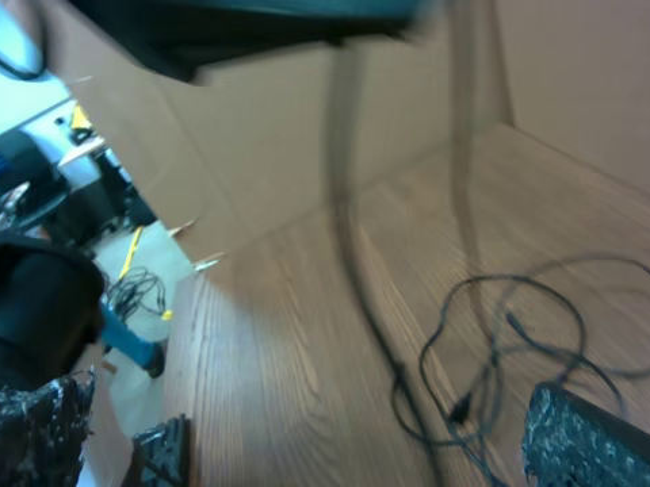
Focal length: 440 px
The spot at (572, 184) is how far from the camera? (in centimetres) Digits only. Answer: 71.8
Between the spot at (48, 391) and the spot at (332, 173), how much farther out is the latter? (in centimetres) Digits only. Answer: 88.0
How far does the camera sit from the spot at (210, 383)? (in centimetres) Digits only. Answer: 69.4
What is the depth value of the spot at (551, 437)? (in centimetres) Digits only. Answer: 8.8
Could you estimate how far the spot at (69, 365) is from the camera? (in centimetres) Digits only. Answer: 27.9
